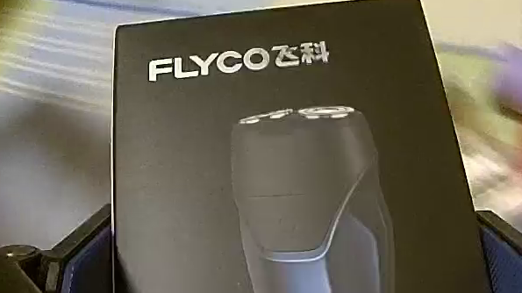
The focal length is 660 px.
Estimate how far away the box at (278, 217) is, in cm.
12.4
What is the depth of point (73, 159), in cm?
31.8
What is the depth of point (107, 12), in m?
0.382
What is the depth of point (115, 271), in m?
0.114
